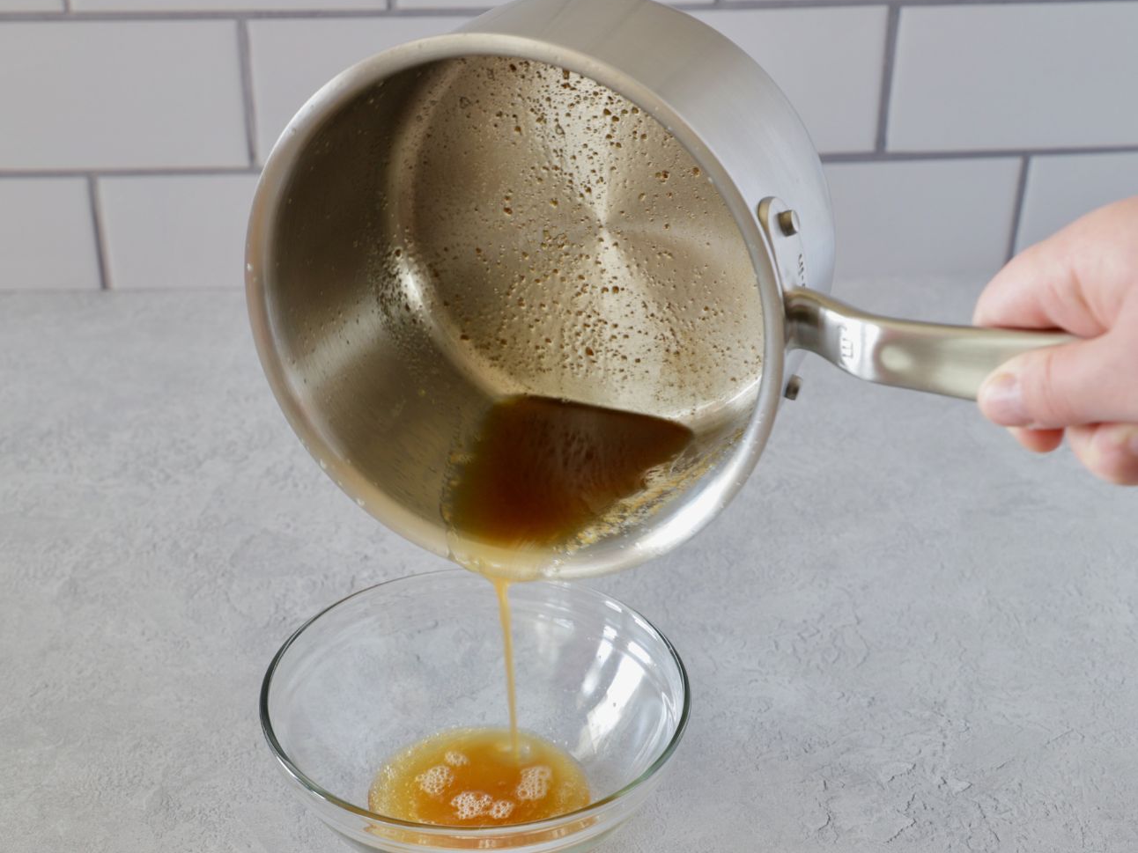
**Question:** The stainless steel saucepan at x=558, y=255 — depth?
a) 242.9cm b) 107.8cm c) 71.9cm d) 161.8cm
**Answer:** c) 71.9cm

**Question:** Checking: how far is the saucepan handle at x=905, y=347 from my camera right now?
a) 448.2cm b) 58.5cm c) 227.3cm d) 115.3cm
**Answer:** b) 58.5cm

